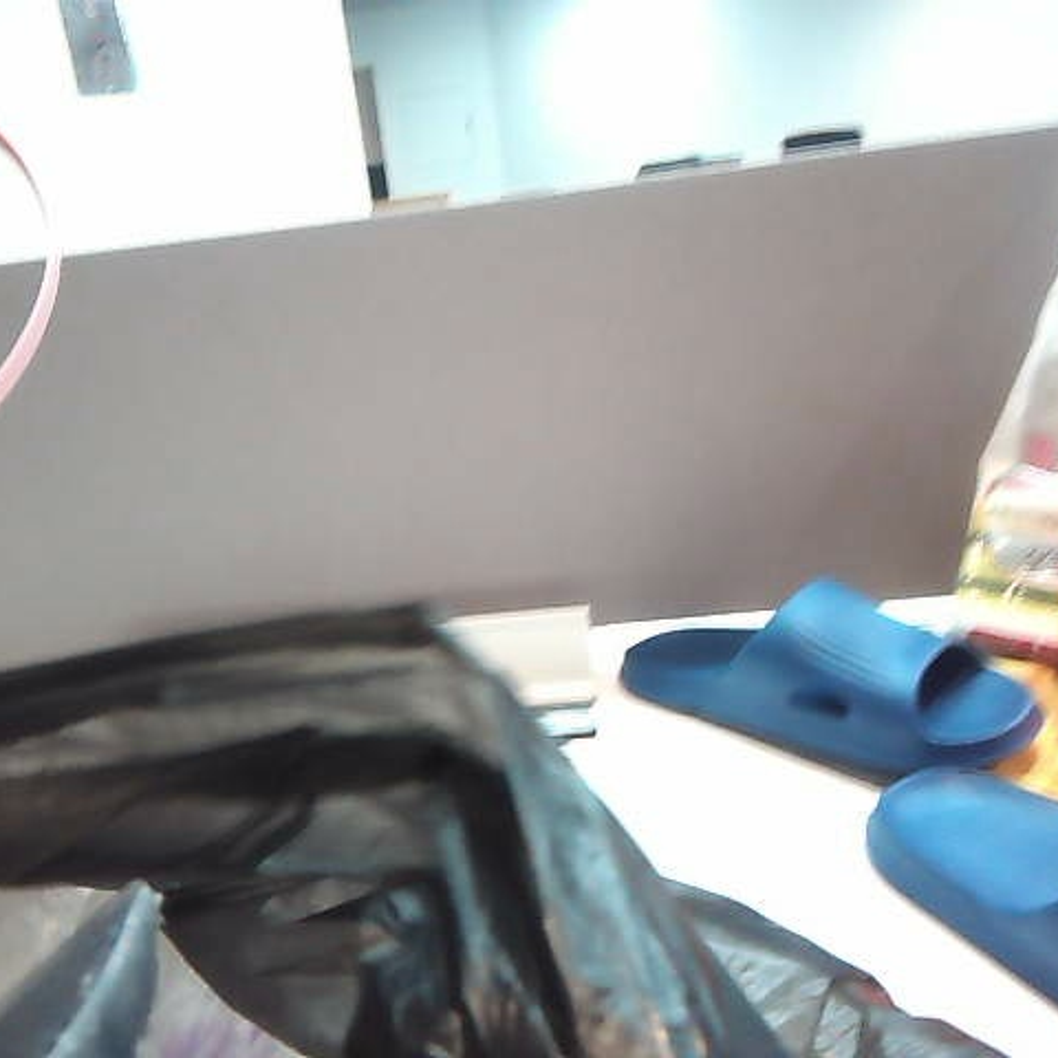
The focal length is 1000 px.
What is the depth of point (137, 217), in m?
2.129
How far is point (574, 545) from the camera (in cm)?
76.0
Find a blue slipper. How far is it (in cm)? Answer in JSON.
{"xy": [843, 684], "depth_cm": 57.3}
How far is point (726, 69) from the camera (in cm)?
520.4
